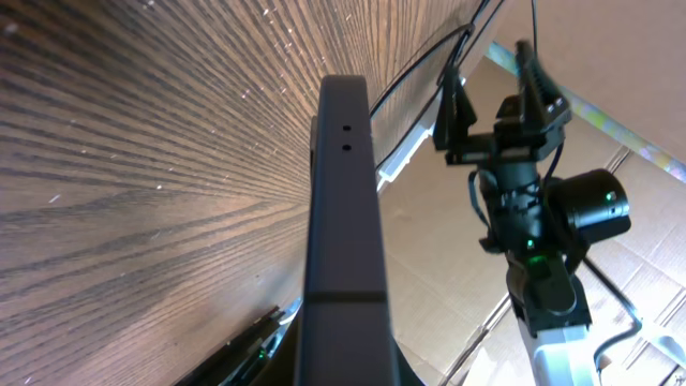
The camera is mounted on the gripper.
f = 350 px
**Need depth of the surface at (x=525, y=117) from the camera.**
12.3 inches

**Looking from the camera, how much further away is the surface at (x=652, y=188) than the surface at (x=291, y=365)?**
32.7 inches

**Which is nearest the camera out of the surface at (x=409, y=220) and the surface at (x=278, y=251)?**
The surface at (x=278, y=251)

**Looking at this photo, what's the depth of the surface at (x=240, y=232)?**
8.1 inches

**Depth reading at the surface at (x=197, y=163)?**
4.9 inches

